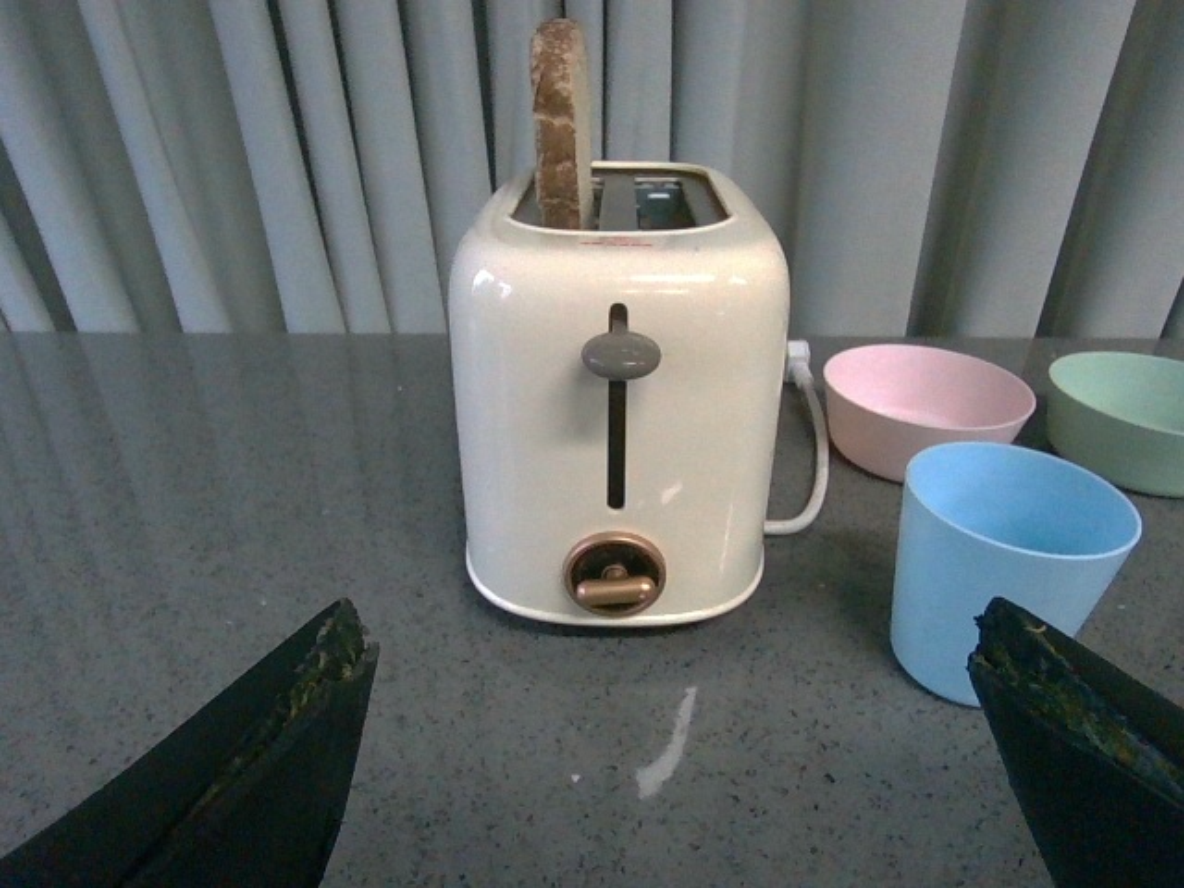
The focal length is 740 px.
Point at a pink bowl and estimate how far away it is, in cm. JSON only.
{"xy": [898, 398], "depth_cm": 49.1}
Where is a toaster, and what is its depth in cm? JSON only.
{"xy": [618, 346], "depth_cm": 22.1}
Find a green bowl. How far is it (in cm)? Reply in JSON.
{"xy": [1112, 393], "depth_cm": 48.1}
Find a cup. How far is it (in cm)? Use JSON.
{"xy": [1012, 522], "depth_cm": 29.9}
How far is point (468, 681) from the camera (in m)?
0.292
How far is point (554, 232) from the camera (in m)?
0.261
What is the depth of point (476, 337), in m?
0.254
